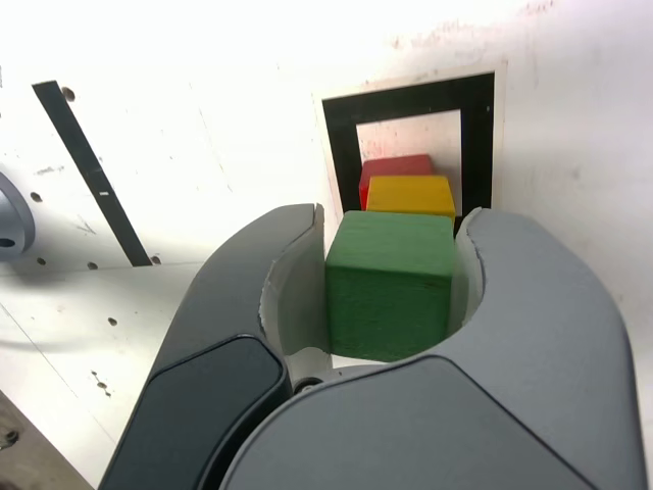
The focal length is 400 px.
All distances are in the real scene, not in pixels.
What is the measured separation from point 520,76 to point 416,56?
0.057m

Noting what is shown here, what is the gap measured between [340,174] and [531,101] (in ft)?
0.387

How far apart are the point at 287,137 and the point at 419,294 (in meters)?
0.172

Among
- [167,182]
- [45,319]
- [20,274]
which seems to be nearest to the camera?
[167,182]

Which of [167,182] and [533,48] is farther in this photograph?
[167,182]

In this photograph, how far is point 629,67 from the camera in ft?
0.675

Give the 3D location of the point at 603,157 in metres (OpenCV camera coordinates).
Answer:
(0.165, -0.052, 0.232)

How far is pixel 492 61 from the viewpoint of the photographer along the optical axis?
0.214m

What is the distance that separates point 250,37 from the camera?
0.740 feet

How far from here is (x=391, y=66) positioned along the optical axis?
0.731ft

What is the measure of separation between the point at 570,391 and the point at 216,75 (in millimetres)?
243

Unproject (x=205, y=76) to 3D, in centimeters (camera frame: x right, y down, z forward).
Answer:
(-7.2, -10.3, 24.1)

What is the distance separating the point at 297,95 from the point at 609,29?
16.5 centimetres

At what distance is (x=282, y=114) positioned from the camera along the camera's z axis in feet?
0.811

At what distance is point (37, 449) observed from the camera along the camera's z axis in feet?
7.251

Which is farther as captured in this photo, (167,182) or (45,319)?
(45,319)

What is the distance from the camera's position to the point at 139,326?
0.382 meters

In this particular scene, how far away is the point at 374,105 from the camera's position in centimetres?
23.6

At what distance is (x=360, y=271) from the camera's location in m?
0.116

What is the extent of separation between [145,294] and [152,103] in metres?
0.175

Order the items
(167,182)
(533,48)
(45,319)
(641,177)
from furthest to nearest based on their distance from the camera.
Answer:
(45,319), (167,182), (641,177), (533,48)

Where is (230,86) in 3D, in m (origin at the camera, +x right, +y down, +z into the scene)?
(-0.057, -0.097, 0.243)

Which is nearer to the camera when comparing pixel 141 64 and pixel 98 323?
pixel 141 64
